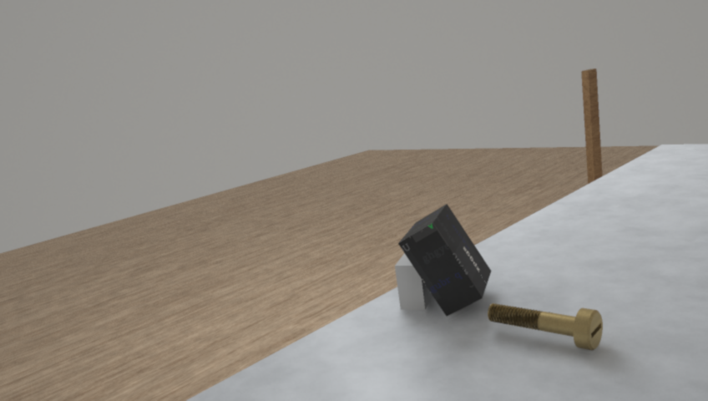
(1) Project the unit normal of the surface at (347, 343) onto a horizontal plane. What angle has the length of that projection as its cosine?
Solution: Approximately 90 deg.
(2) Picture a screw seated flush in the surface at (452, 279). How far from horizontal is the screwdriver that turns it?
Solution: Approximately 0 deg.
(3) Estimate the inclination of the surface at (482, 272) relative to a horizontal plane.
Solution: Approximately 63 deg.
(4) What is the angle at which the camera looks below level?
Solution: Approximately 12 deg.
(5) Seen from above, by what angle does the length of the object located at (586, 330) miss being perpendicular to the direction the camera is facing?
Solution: Approximately 41 deg.
